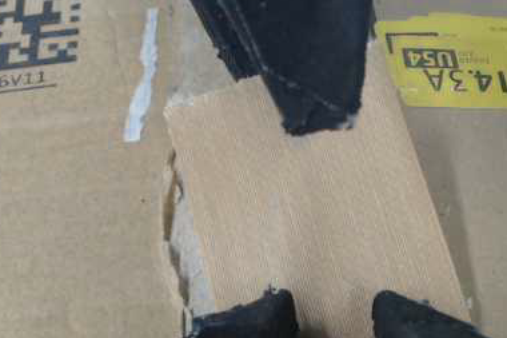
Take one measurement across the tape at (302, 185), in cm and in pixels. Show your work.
True size ≈ 4.9 cm
Opposite edges: (206, 277), (431, 202)
Size in pixels = √((431 − 206)² + (277 − 202)²) = 237 px
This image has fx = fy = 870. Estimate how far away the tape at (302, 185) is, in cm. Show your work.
Depth = focal length × true size / size in pixels = 870 × 4.9 / 237 = 18.0 cm
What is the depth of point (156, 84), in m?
0.215
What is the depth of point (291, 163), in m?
0.177
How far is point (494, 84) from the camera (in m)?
0.217
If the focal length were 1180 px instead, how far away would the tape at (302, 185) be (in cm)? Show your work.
Depth = focal length × true size / size in pixels = 1180 × 4.9 / 237 = 24.4 cm
